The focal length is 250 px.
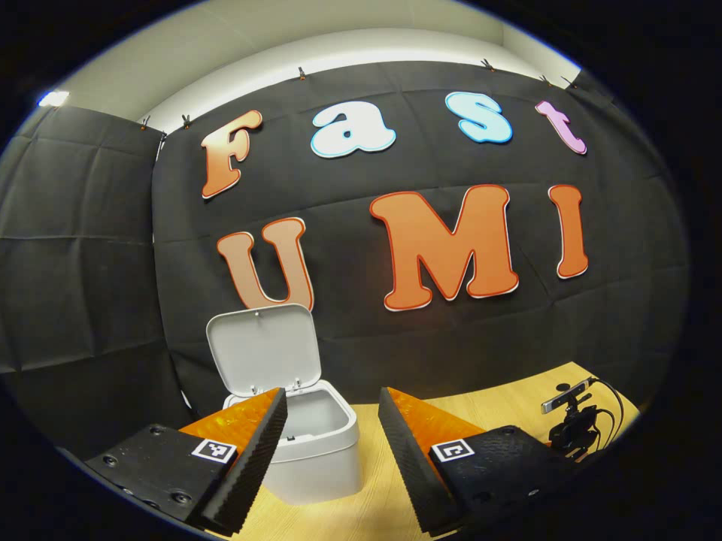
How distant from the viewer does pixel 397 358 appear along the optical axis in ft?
2.134

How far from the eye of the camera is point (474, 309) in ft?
2.005

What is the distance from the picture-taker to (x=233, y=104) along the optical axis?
0.693m

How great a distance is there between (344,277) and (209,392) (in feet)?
2.539

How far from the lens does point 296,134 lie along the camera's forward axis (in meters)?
0.657

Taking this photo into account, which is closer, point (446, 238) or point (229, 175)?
point (446, 238)

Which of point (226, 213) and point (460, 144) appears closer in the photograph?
point (460, 144)

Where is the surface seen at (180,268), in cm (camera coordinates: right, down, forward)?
(-66.6, -1.1, 70.9)

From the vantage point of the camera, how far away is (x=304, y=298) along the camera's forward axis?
2.184 ft

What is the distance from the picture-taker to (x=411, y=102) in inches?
22.41

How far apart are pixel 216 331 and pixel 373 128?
2.418ft

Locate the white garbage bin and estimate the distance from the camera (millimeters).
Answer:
(317,451), 269 millimeters

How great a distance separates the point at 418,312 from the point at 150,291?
3.108 feet

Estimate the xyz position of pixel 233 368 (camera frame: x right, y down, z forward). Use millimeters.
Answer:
(-253, 230, 402)

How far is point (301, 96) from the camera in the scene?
646 mm

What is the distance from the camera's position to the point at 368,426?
60.1 centimetres

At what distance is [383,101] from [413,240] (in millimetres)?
531
